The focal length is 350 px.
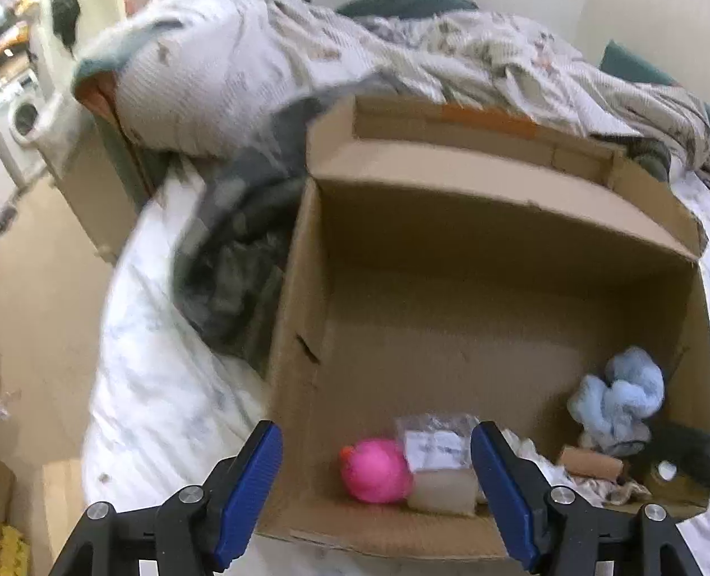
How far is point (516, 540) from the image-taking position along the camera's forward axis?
59 mm

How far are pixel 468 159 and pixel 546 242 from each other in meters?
0.103

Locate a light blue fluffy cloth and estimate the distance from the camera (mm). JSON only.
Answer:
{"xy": [625, 396], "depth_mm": 166}

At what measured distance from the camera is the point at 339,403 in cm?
23.5

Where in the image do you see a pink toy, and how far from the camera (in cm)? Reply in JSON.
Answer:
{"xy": [378, 472], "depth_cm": 18.2}

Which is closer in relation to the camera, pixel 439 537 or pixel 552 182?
pixel 439 537

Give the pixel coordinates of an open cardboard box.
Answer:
[302,312]

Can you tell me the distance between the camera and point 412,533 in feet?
0.457

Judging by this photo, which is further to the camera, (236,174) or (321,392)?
(236,174)

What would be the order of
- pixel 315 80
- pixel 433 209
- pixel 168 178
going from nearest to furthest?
pixel 433 209, pixel 315 80, pixel 168 178

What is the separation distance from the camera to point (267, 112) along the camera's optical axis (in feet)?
1.209

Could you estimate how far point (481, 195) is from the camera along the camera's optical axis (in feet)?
0.582

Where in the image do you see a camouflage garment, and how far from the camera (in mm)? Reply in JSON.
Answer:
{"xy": [235, 267], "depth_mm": 262}

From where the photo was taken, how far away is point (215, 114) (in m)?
0.348

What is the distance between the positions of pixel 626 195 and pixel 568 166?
7.1 centimetres

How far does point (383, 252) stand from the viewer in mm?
248

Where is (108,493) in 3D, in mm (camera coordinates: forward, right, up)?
(184, -201, -152)

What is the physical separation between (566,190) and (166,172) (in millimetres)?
502

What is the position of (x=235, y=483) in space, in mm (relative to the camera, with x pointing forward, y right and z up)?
(76, -32, -50)

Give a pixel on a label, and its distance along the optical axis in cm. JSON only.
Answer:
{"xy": [434, 438], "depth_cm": 20.9}

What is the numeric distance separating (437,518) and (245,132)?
41.6cm

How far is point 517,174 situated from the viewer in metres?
0.241
